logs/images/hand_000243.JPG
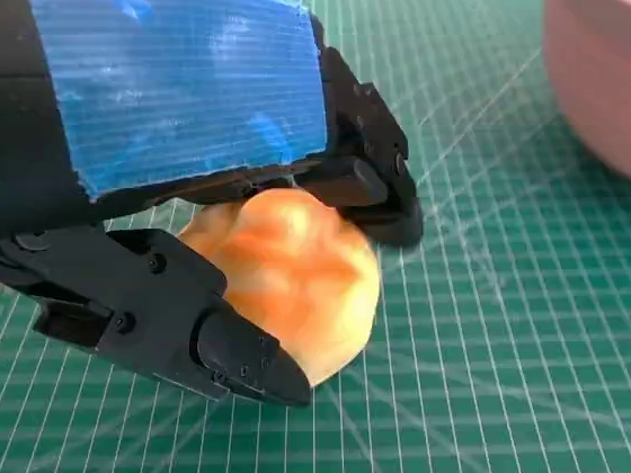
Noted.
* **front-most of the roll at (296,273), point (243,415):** the roll at (296,273)
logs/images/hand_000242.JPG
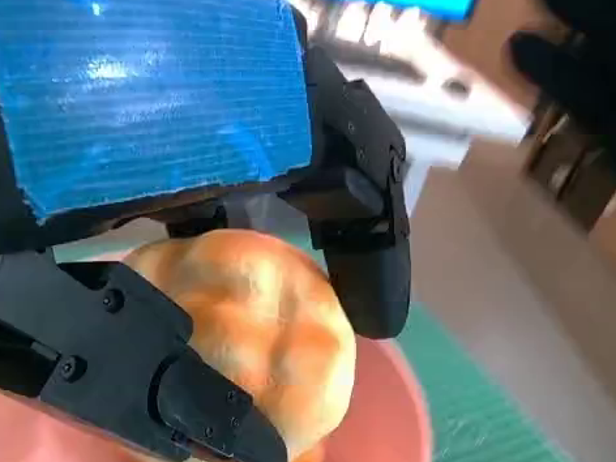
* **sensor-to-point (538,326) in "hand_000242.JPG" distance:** 197.3 cm
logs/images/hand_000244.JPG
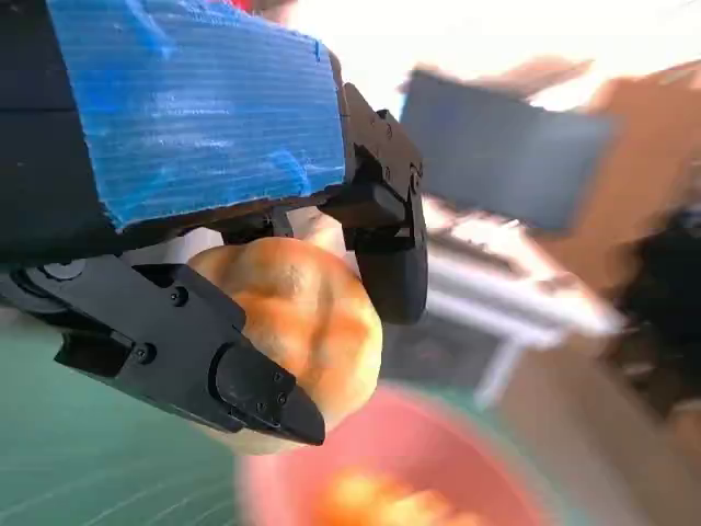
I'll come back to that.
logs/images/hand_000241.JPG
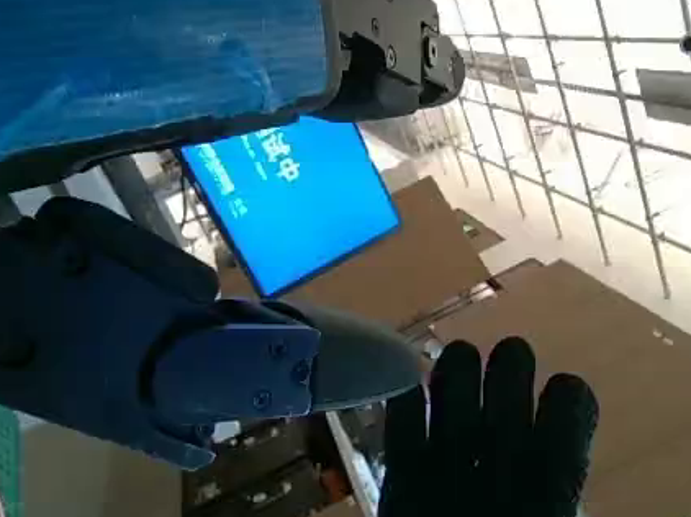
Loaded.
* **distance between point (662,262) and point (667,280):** 10.8 cm
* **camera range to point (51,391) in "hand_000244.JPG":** 37.3 cm
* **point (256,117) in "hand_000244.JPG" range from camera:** 6.6 cm
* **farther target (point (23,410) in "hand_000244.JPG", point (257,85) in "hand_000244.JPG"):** point (23,410) in "hand_000244.JPG"
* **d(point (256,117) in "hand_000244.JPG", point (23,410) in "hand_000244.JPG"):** 39.9 cm
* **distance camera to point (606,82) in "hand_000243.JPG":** 14.9 cm
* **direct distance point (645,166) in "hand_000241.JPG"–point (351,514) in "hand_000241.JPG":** 233.8 cm
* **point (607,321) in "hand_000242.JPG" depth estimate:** 212.9 cm
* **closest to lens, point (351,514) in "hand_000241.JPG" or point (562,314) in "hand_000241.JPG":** point (351,514) in "hand_000241.JPG"
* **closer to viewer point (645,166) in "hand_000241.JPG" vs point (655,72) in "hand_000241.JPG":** point (655,72) in "hand_000241.JPG"
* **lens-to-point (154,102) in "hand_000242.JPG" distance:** 6.3 cm
